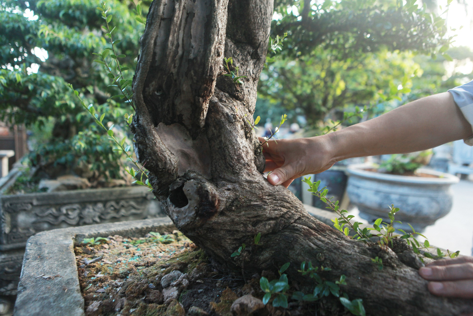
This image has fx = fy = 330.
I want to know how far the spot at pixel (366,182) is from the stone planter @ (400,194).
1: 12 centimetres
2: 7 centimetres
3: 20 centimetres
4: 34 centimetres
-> 3
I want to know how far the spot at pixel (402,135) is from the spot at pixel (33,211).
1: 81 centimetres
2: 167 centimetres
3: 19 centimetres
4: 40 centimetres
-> 2
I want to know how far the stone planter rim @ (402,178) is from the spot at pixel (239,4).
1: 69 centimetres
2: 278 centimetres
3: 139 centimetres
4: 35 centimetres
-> 3
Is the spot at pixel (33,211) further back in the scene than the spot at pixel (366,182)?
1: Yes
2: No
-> 2
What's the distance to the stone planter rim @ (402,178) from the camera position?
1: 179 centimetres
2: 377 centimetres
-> 1
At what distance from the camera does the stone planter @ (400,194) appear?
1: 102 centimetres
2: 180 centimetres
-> 2
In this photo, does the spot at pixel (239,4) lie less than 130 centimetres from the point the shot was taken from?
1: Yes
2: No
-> 1
